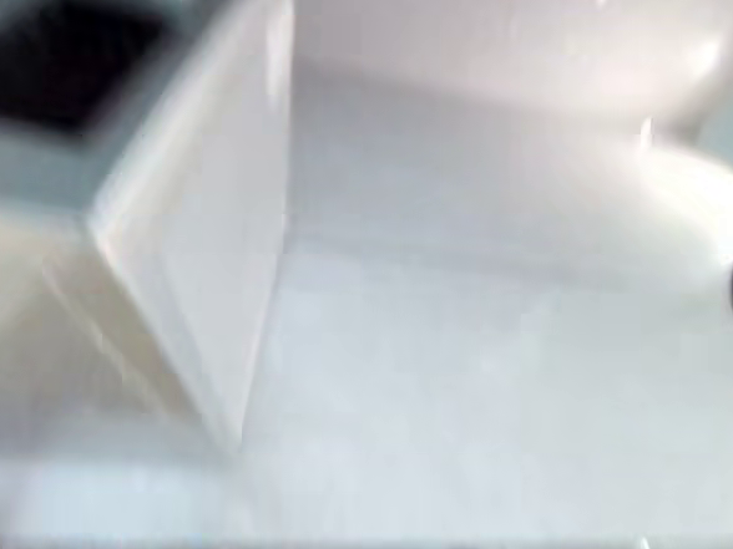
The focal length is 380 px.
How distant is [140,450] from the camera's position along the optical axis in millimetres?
120

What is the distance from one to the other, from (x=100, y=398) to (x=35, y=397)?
1.4 centimetres

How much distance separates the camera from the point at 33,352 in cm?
10.4

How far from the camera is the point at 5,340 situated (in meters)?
0.098

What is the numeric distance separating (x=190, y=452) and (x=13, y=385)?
5.7 cm

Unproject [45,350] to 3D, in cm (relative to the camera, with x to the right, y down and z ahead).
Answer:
(-8.7, 2.1, 10.3)

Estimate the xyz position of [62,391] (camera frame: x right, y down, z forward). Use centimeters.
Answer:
(-7.0, 2.7, 8.7)

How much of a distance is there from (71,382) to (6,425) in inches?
1.38

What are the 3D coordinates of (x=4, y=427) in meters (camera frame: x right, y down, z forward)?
(-0.099, 0.042, 0.103)

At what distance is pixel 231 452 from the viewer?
135 millimetres

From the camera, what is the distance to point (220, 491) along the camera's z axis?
0.443 feet

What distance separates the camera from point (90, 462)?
12.0 cm

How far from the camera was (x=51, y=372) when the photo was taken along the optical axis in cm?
9.2

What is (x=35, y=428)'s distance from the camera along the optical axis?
0.344ft

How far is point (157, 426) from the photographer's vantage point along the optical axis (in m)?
0.106
